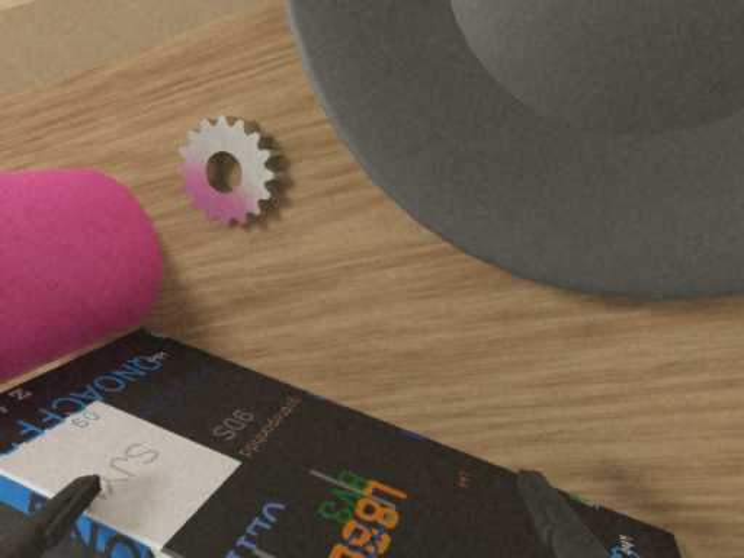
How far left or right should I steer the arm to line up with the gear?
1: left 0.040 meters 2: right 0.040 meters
1: left 0.040 meters
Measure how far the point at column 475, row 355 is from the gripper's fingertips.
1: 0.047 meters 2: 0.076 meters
2: 0.076 meters
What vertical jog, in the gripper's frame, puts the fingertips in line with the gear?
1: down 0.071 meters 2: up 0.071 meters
2: up 0.071 meters
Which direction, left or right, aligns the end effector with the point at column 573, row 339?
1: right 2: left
1: right
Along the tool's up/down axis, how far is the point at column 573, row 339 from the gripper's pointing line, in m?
up 0.020 meters
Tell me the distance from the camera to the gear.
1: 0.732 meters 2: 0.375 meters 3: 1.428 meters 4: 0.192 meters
4: 0.192 meters
